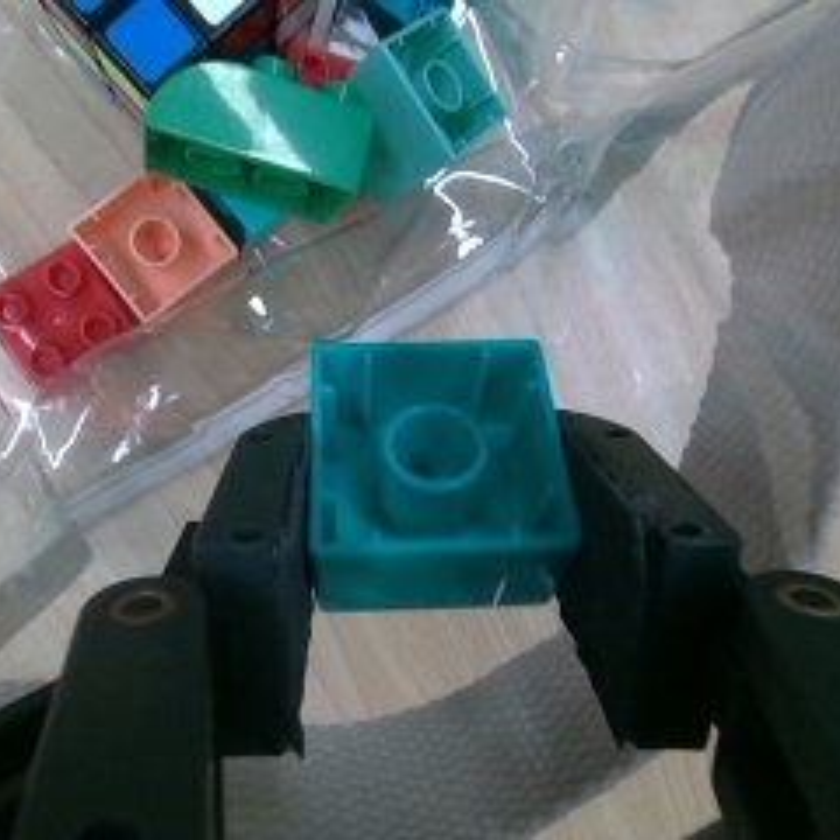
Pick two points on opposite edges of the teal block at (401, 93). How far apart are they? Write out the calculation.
Actual size ~ 2.9 cm
Edge pixels: (375, 51), (447, 167)
Size in the image = sqrt((447 - 375)**2 + (167 - 51)**2) = 137 px
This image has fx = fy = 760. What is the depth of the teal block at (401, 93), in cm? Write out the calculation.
Depth = focal length * actual size / size in the image = 760 * 2.9 / 137 = 16.1 cm
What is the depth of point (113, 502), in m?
0.229
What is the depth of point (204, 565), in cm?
7.1
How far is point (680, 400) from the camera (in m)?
0.253
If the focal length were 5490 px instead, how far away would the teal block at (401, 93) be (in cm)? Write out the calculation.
Depth = focal length * actual size / size in the image = 5490 * 2.9 / 137 = 116.2 cm
